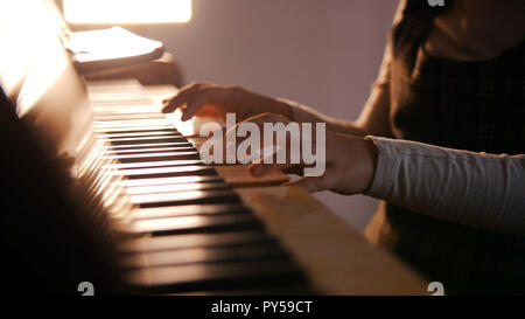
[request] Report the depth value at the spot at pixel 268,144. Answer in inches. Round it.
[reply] 24
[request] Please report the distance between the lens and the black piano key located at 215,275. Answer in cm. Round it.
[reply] 44
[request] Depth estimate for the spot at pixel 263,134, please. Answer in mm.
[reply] 615
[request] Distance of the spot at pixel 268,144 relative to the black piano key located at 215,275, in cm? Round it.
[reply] 18
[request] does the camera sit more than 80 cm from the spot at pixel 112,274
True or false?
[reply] False
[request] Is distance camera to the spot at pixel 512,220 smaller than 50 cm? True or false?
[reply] False
